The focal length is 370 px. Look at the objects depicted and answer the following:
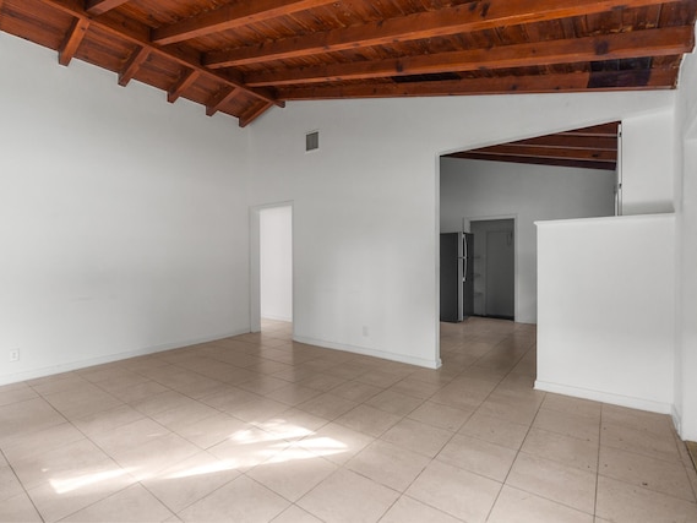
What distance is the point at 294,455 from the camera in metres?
2.50

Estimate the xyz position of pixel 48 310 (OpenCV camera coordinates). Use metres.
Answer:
(-3.42, 0.56, 4.16)

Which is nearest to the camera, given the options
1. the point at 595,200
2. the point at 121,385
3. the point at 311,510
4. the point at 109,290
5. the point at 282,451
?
the point at 311,510

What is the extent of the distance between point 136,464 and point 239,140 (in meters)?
5.08

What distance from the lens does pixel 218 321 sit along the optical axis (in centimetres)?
591

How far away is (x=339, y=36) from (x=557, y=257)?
2.89 meters

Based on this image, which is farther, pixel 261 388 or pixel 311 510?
pixel 261 388

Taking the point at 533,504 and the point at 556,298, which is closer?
the point at 533,504

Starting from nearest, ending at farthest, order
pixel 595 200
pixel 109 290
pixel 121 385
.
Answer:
pixel 121 385 < pixel 109 290 < pixel 595 200

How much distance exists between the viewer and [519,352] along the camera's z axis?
5085mm

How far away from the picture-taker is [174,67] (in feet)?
16.0

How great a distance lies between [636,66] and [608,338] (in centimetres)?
230

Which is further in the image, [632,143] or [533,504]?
[632,143]

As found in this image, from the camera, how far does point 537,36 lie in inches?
116

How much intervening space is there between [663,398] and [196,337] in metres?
5.53

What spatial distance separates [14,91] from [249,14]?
9.42 ft

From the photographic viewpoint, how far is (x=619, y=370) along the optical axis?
330 cm

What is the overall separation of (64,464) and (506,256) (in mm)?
7621

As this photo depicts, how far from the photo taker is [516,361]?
183 inches

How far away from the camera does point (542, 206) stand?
275 inches

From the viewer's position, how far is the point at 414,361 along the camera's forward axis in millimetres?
4498

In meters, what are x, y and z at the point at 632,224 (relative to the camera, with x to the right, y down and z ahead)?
(2.44, -0.32, 3.22)

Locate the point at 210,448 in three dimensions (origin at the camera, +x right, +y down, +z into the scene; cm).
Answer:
(-97, 131, 258)
